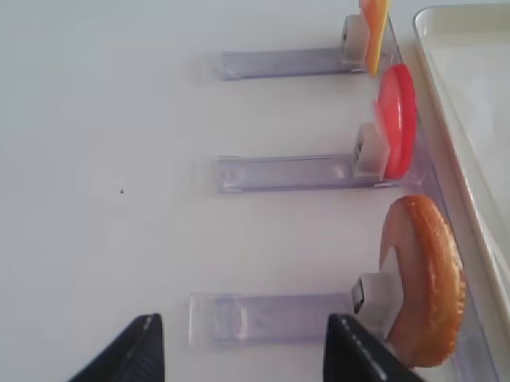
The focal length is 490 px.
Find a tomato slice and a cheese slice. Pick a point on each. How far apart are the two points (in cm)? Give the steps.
Tomato slice: pixel (398, 121), depth ≈ 33.8 cm
Cheese slice: pixel (375, 19), depth ≈ 41.0 cm
Difference in the image plane ≈ 9.8 cm
Depth difference = 41.0 − 33.8 = 7.2 cm
Straight-line distance = √(difference in the image plane² + depth difference²) = √(9.8² + 7.2²) = 12.2 cm
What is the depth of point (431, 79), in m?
0.44
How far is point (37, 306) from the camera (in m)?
0.35
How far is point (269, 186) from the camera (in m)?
0.40
